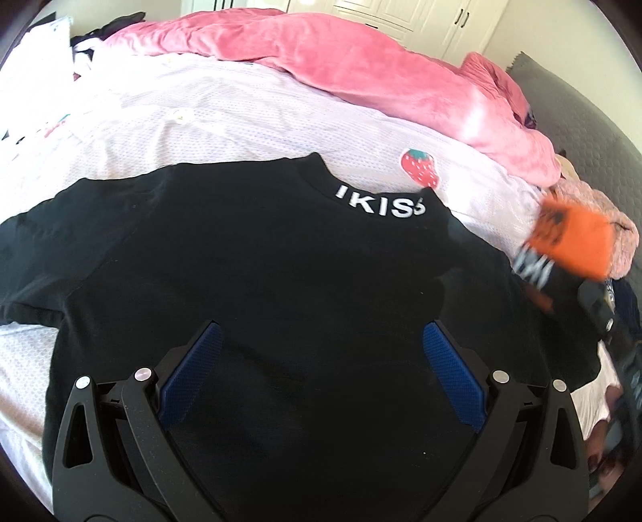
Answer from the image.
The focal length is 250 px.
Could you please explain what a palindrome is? A palindrome is a word or phrase that reads the same forwards and backwards.
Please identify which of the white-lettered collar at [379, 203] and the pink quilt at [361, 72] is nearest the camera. the white-lettered collar
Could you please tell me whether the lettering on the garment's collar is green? No, it's white.
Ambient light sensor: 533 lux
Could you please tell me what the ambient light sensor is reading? 533 lux
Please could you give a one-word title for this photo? Laundry
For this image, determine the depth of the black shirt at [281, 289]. 157mm
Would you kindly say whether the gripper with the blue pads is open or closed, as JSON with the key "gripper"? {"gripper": "open"}
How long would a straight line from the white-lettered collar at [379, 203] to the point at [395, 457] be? 210mm
